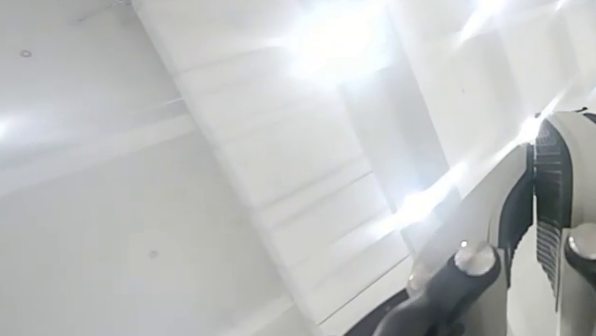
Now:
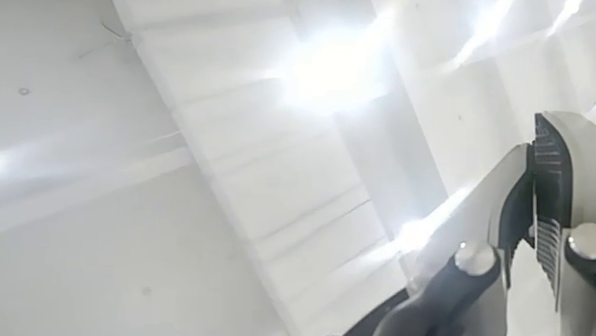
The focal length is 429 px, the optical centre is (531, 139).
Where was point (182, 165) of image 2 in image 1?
[185, 132]
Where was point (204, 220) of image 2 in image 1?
[208, 188]
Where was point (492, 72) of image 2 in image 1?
[497, 45]
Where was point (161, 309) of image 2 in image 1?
[168, 273]
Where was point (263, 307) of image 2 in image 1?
[268, 274]
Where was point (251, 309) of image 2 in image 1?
[256, 275]
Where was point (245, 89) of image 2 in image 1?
[247, 57]
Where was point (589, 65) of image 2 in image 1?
[595, 41]
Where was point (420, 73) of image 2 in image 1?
[423, 46]
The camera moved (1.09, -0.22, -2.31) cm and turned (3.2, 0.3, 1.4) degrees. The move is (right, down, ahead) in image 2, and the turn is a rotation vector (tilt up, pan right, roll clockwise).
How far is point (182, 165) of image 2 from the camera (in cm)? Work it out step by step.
Same point in image 1: (185, 132)
Lens distortion: small
Without the rotation = (185, 132) rotated by (-3.2, -0.3, -1.4) degrees = (181, 165)
Parallax in x = 181 - 182 = -1 px, too small to triangulate
Estimated depth ~ 367.7 cm
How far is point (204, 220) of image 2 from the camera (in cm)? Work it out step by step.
Same point in image 1: (208, 188)
Lens distortion: small
Without the rotation = (208, 188) rotated by (-3.2, -0.3, -1.4) degrees = (203, 221)
Parallax in x = 203 - 204 = -1 px, too small to triangulate
Estimated depth ~ 373.7 cm
